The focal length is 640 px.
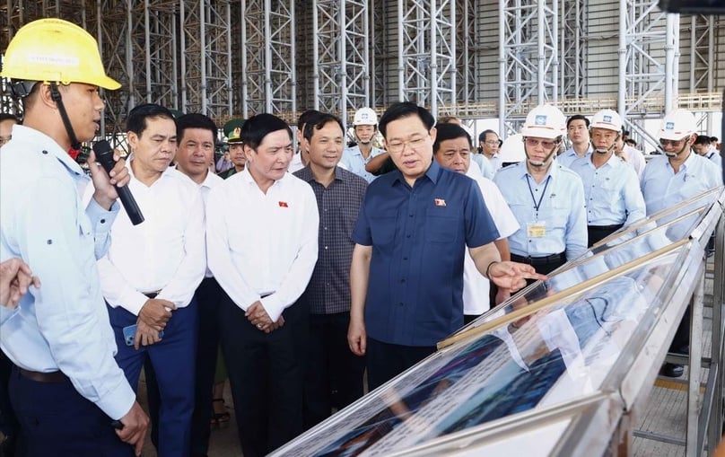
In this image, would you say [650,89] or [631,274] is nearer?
[631,274]

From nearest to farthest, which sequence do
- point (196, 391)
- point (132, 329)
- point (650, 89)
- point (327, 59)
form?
point (132, 329) < point (196, 391) < point (650, 89) < point (327, 59)

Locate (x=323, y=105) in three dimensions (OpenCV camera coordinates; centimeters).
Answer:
(-125, -394, 2045)

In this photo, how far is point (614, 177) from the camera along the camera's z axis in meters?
5.01

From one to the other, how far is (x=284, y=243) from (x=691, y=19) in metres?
23.6

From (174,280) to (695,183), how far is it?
4.13 metres

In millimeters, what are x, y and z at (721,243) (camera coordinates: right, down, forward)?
(1581, 67, 2811)

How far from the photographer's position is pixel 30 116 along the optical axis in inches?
72.8

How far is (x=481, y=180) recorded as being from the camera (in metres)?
3.58

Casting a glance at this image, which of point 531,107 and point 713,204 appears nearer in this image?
point 713,204

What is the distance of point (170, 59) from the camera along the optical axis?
23.8 meters

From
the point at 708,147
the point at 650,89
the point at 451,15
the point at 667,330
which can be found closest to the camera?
the point at 667,330

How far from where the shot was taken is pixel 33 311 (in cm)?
179

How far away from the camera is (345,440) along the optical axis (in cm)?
130

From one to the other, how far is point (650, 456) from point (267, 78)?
60.1ft

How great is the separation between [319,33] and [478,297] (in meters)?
18.1

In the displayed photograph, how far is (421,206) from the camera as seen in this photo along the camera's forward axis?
2582 mm

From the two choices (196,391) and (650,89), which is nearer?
(196,391)

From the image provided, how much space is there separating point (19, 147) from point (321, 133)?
2.05 meters

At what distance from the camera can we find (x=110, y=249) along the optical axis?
9.23 ft

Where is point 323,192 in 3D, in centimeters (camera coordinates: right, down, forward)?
(-22, -20, 357)

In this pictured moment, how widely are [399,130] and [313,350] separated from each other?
1.60 m

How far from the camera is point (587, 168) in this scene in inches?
207
